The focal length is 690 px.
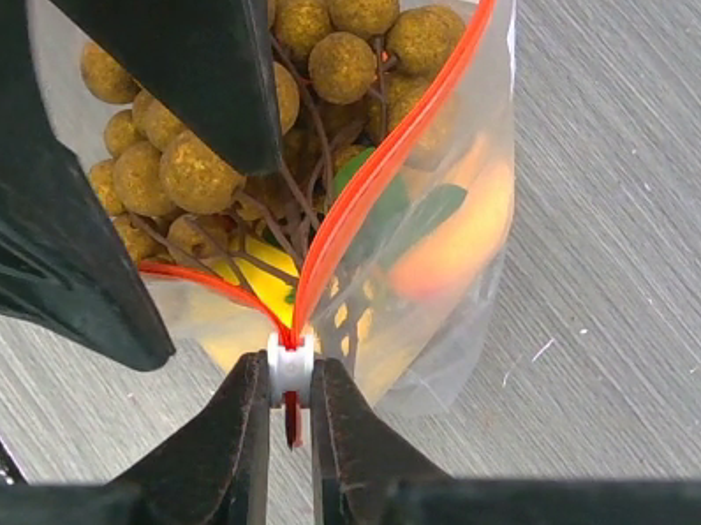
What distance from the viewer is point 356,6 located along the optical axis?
0.717ft

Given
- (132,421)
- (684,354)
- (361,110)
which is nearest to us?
(361,110)

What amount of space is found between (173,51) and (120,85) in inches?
3.96

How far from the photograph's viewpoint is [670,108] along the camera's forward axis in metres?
0.412

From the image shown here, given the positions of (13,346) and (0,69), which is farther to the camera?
(13,346)

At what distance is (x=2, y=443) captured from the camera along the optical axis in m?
0.353

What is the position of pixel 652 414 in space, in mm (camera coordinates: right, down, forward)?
(163, 83, 381)

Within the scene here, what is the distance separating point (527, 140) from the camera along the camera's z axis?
403mm

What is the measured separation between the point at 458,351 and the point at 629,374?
94 millimetres

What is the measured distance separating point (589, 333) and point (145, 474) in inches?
13.46

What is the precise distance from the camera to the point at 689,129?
41.1cm

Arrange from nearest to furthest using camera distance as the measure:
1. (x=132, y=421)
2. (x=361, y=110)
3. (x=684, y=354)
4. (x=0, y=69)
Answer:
(x=0, y=69), (x=361, y=110), (x=132, y=421), (x=684, y=354)

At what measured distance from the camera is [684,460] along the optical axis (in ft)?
1.242

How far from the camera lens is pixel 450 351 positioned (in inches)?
14.87

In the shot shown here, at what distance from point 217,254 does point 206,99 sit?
0.084 metres

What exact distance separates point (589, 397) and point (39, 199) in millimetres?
341

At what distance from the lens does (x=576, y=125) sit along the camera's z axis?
40.7cm

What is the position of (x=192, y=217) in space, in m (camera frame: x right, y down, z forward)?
(-0.056, -0.016, 0.241)

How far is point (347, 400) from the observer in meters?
0.113

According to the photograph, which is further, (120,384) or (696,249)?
(696,249)

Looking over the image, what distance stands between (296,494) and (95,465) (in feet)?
0.353

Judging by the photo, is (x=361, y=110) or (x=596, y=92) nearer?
(x=361, y=110)

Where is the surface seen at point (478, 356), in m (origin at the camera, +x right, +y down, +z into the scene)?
(0.068, 0.051, 0.379)
